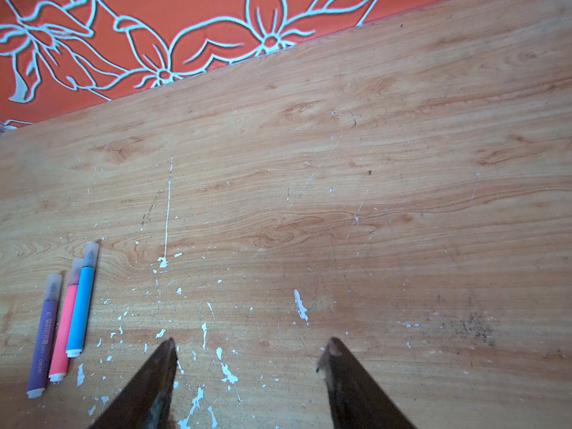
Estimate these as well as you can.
Which way must you shift to be aligned with the purple pen at x=43, y=333: left or right? -> Left.
What is the depth gap between the gripper fingertips and the purple pen at x=43, y=333, along the approach direction only, in centimeters? -> 14.4 cm.
